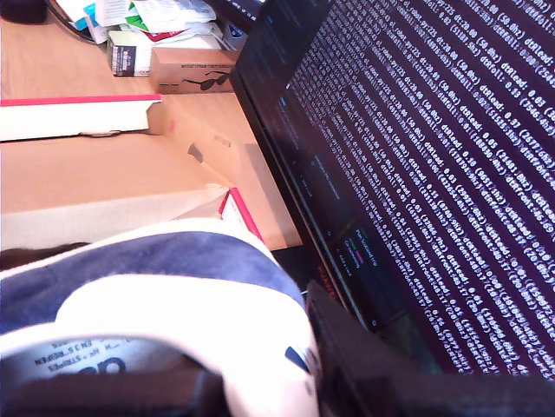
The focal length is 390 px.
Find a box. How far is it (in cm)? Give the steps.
Pixel: (178, 69)
Opposite edges: (193, 92), (195, 51)
Size in the image = sqrt((195 - 193)^2 + (92 - 51)^2) = 41 px
Physical size: about 5.8 cm
Depth = focal length * physical size / size in the image = 390 * 5.8 / 41 = 55.2 cm
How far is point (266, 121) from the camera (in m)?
0.411
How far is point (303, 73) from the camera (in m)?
0.354
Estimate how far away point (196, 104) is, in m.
0.583
